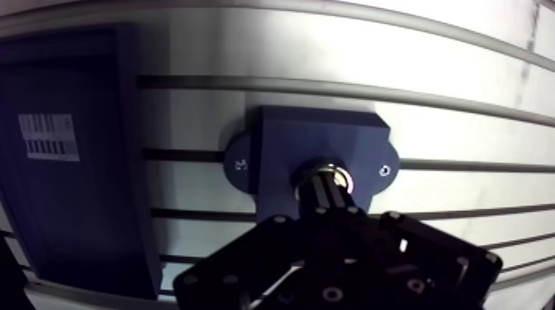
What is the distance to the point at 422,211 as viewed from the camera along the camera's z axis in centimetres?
23.9

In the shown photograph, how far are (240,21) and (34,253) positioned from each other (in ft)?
0.836

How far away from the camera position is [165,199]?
22.1 centimetres

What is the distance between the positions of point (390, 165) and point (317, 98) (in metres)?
0.068

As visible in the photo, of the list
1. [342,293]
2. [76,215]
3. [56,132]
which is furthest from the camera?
[76,215]

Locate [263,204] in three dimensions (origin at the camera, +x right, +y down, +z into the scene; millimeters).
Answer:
(-1, 29, 194)

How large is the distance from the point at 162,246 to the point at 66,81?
0.487 ft

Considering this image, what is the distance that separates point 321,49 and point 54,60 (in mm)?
165

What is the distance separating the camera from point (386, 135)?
6.97 inches

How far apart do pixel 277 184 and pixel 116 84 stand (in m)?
0.114

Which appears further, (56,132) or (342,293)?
(56,132)

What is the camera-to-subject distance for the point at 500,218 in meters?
0.253

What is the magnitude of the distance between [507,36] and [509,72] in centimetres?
2.9

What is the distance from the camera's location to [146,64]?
174mm

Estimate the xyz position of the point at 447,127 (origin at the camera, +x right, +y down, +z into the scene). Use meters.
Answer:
(0.132, -0.022, 0.202)

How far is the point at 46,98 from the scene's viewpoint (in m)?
0.171

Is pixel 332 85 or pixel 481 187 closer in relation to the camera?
pixel 332 85

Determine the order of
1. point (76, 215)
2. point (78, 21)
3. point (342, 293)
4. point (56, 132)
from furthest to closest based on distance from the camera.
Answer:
point (76, 215), point (56, 132), point (78, 21), point (342, 293)

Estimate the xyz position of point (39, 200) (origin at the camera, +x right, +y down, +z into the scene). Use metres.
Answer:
(-0.186, 0.035, 0.210)

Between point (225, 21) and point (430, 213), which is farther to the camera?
point (430, 213)

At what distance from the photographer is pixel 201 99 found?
0.187 m

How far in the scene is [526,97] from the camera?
0.191 metres

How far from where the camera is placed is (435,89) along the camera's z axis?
18.7 cm
